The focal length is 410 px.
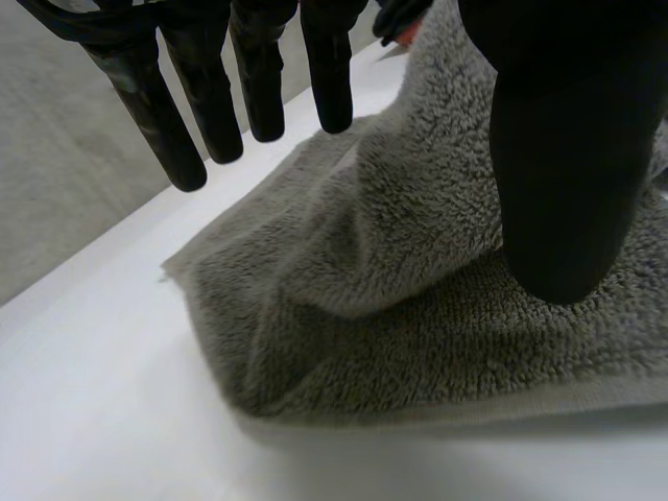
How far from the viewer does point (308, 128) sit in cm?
50.2

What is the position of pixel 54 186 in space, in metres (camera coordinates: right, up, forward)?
(-0.380, 0.092, 0.551)

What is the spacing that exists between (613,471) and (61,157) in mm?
656

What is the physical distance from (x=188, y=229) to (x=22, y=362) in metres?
0.171

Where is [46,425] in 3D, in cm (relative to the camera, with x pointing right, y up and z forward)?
(-16.6, -9.9, 23.4)

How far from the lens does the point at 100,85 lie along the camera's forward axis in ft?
1.873

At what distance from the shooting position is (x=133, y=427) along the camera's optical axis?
198mm

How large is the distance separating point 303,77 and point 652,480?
0.803 m

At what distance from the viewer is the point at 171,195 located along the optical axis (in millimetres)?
570

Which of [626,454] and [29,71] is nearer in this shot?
[626,454]

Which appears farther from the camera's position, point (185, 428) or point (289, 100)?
point (289, 100)

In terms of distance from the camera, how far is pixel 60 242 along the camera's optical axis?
22.13 inches

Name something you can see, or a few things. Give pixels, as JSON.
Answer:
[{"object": "grey towel", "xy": [418, 344]}]

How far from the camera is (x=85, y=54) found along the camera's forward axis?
55.4 centimetres

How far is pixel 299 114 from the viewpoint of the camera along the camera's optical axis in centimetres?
61.2

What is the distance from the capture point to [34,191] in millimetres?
537

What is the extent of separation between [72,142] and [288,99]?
0.374 meters

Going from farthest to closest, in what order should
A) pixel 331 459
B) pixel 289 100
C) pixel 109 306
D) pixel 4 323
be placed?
pixel 289 100, pixel 4 323, pixel 109 306, pixel 331 459
